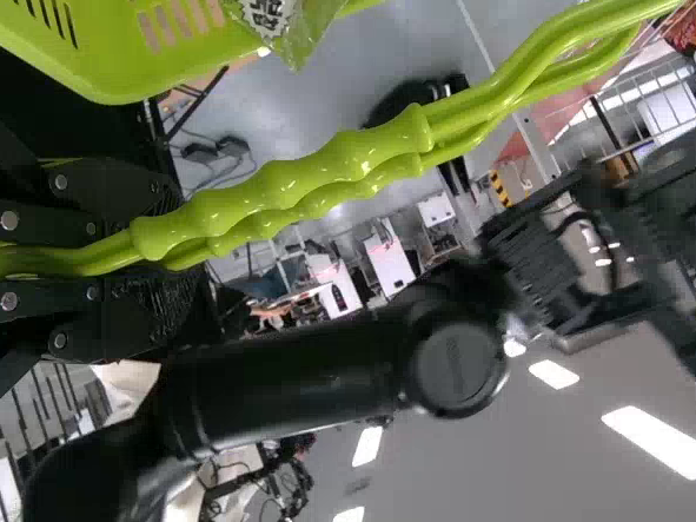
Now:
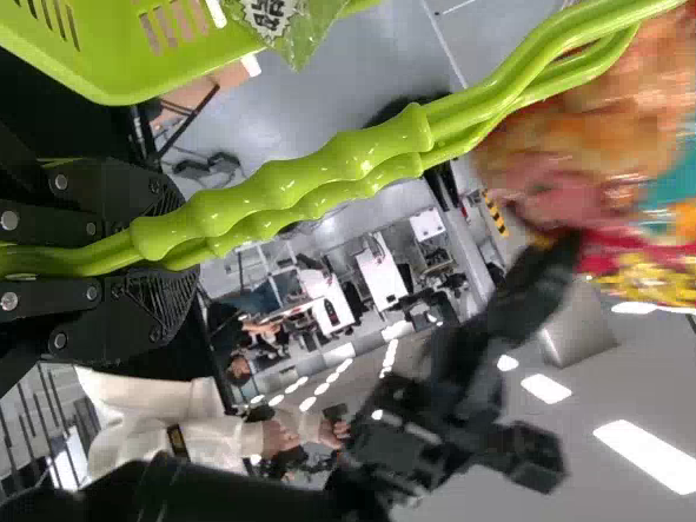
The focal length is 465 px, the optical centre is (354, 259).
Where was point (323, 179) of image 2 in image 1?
moved
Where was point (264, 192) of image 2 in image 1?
moved
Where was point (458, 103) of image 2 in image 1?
moved
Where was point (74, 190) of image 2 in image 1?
on the gripper
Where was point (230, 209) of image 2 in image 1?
moved
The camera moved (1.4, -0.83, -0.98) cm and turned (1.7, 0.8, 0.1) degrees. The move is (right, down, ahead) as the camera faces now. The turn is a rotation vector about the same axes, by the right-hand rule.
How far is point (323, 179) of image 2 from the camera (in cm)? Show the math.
Same point in image 1: it moved, so can't triangulate
Depth ≈ 14.8 cm
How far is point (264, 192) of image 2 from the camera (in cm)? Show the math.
Same point in image 1: it moved, so can't triangulate
Depth ≈ 14.7 cm
